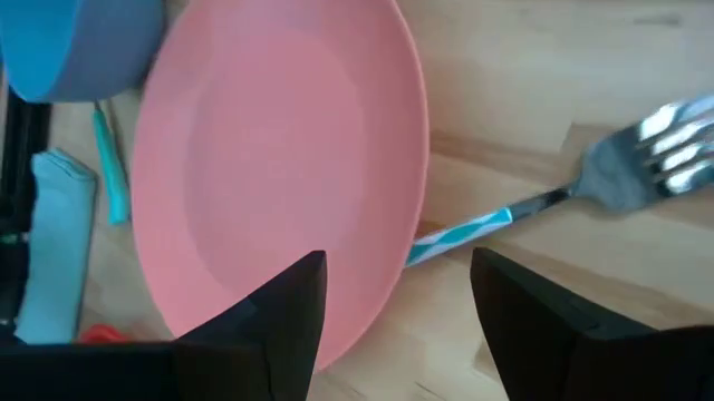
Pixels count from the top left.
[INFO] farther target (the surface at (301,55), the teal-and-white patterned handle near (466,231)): The surface at (301,55).
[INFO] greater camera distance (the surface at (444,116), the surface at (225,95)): The surface at (225,95).
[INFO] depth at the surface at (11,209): 16.7in.
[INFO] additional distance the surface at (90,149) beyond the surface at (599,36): 9.0in.
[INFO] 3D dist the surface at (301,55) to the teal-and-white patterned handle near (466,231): 5.6in.
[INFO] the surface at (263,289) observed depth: 3.1in.
